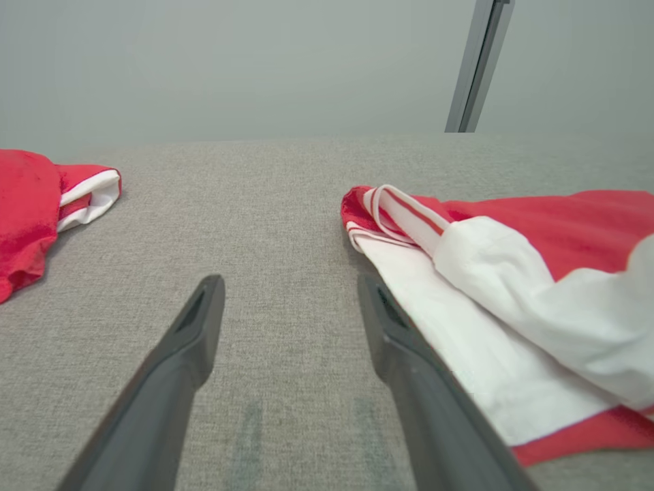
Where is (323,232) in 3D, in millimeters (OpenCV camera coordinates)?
(-3, -9, 231)

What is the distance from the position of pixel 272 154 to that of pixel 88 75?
490 mm

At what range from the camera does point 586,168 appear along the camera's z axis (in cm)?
31.8

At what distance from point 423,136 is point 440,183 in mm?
126

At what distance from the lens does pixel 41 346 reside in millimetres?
160

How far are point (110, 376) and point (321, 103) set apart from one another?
1.986 feet

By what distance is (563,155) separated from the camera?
344mm

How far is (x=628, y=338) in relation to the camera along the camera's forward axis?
0.118 metres

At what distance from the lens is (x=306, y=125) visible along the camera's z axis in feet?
2.195

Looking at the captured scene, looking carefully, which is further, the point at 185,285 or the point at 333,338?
the point at 185,285

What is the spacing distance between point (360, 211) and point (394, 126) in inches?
21.02

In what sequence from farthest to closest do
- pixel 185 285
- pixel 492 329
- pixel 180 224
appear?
pixel 180 224 → pixel 185 285 → pixel 492 329

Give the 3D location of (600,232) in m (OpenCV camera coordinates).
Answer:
(0.147, -0.007, 0.187)

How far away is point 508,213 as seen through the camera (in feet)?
0.678

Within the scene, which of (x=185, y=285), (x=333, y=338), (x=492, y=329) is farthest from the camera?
(x=185, y=285)

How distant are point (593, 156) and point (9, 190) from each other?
50.7 cm

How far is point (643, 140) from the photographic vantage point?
39.6 cm

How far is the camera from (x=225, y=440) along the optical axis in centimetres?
13.1

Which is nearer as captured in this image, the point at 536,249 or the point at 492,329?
the point at 492,329

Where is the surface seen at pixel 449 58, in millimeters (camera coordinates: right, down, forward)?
(218, -335, 621)

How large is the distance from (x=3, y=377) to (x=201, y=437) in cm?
11.2

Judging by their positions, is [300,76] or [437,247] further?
[300,76]

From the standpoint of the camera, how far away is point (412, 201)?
184 millimetres
